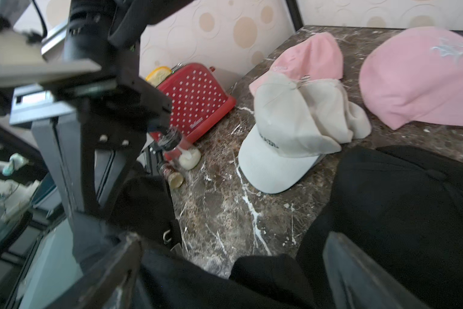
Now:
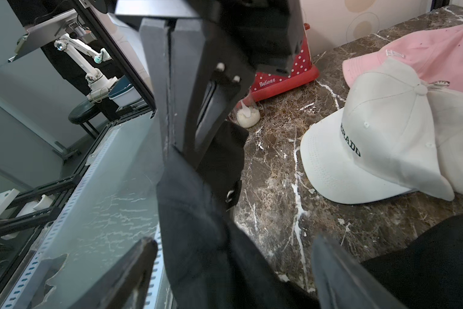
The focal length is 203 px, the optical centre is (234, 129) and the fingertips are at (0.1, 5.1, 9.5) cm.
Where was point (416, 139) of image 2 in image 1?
[300, 118]
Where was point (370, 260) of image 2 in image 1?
[313, 222]
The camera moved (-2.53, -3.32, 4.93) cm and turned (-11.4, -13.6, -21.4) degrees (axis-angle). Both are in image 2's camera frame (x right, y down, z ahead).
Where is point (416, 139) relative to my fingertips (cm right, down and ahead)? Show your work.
In image 1: (300, 118)
Lens distortion: small
Without the rotation = (300, 118) rotated by (11.4, 13.6, 21.4) degrees = (367, 112)
Shift in x = 367 - 416 = -49 px
Pixels from centre = 367 - 234 = 133 px
Depth = (focal length × move right - pixels from centre × move ahead) / shift = (203 × (-2.53) - 133 × 4.93) / (-49) = (-513.59 - 655.69) / (-49) = -1169.28 / (-49) = 23.9 cm
Right of the camera = (x - centre x) × depth / focal length = (416 - 234) × 23.9 / 203 = 21.4 cm
Down from the camera = (y - centre y) × depth / focal length = (139 - 129) × 23.9 / 203 = 1.2 cm
Offset = (right, down, depth) - fingertips = (21.4, 1.2, 23.9) - (0.1, 5.1, 9.5) = (21.3, -3.9, 14.4) cm
Between the fingers? no
